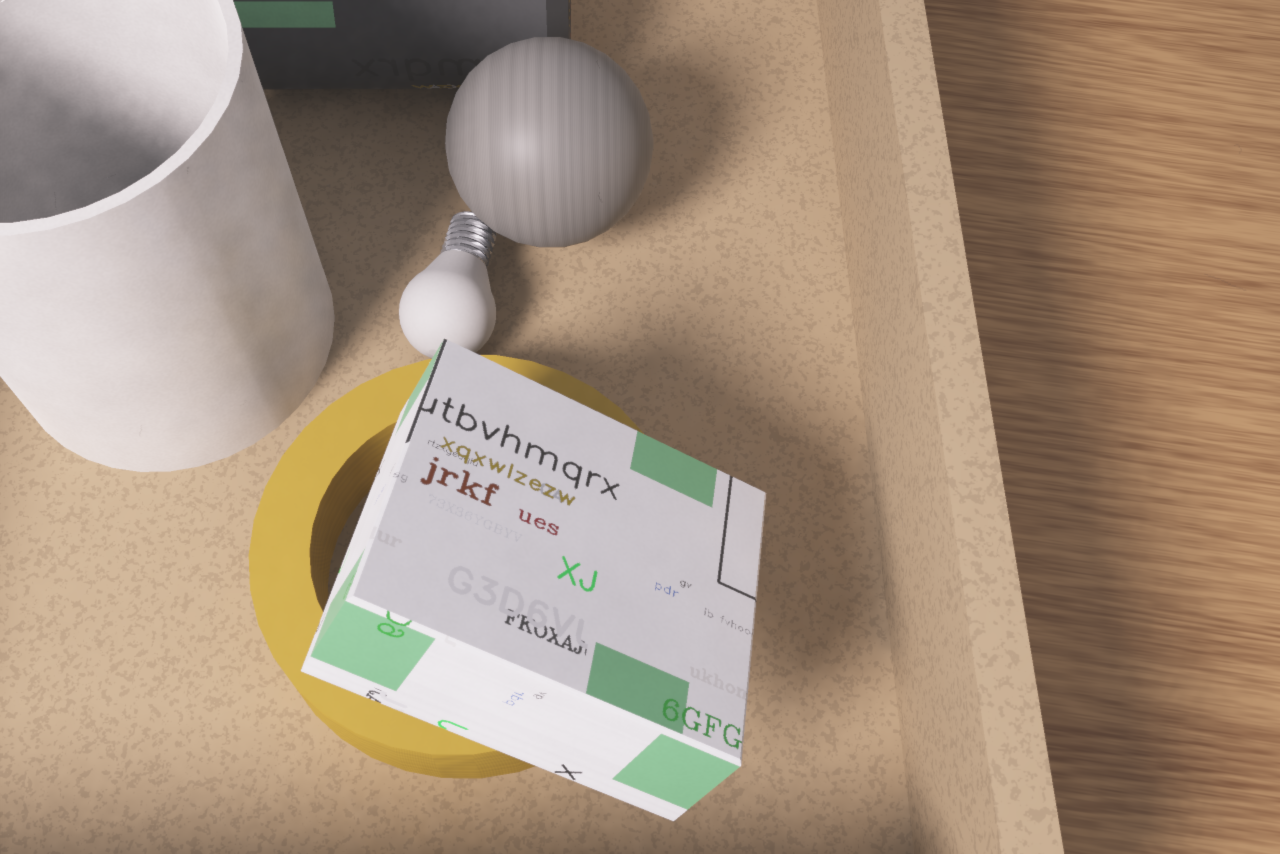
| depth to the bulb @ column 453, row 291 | 14.0 inches. |
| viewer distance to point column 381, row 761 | 12.7 inches. |
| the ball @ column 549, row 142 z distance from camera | 13.3 inches. |
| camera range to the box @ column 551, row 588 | 10.3 inches. |
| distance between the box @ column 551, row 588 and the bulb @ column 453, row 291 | 4.7 inches. |
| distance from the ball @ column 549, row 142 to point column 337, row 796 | 6.7 inches. |
